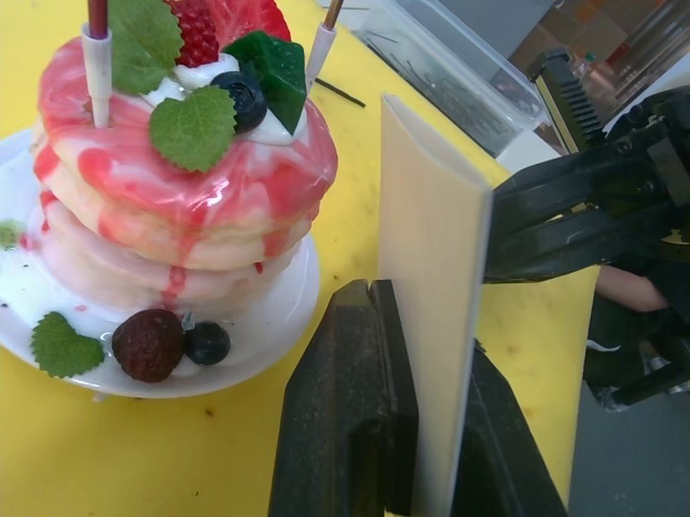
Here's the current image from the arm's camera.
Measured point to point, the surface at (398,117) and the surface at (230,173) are 0.039 meters apart.
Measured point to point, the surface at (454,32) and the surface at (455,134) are 0.182 meters apart.
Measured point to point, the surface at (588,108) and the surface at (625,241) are 0.055 meters apart.
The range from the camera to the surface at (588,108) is 0.149 meters.
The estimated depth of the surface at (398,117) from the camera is 0.093 meters.
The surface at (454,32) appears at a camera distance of 0.462 meters.
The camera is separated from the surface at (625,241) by 0.123 meters.
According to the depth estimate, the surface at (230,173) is 0.094 meters from the camera.
